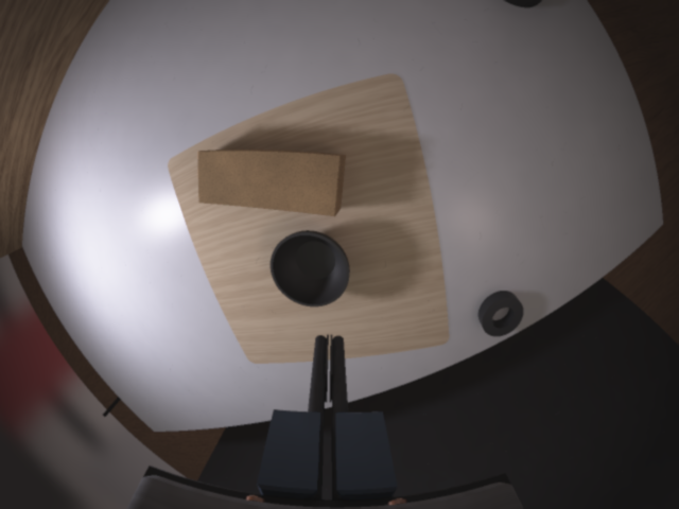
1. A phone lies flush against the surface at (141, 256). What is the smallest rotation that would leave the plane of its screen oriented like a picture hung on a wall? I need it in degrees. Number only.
90
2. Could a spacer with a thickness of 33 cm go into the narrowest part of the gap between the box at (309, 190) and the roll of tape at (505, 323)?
No
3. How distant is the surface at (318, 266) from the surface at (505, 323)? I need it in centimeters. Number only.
26
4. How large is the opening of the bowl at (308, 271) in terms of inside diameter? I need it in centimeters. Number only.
8
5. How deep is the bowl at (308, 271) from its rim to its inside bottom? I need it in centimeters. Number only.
3
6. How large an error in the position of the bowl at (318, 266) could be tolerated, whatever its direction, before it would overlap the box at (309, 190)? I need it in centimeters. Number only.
2
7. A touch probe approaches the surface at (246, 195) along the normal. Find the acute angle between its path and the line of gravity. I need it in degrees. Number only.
0
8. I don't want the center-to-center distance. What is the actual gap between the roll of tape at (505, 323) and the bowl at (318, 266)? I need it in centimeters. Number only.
18
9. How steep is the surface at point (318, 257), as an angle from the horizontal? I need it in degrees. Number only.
0
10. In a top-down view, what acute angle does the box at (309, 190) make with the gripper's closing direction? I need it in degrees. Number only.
3
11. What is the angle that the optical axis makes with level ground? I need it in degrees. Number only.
67
